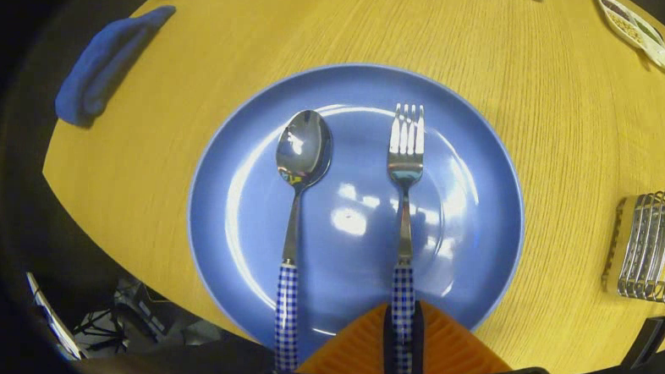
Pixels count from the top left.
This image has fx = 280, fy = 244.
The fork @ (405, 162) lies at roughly 17 centimeters from the camera.
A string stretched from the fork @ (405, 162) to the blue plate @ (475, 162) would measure 5 centimeters.
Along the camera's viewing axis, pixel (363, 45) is 22 centimeters out.
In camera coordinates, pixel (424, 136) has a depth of 18 centimeters.
